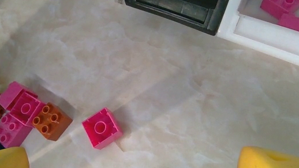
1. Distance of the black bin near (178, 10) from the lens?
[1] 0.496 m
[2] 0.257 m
2
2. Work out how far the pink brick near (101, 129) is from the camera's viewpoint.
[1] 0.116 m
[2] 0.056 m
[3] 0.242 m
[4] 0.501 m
3
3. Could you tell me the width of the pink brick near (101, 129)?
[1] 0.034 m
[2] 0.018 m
1
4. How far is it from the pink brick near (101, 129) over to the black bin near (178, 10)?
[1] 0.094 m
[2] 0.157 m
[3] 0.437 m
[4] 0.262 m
2
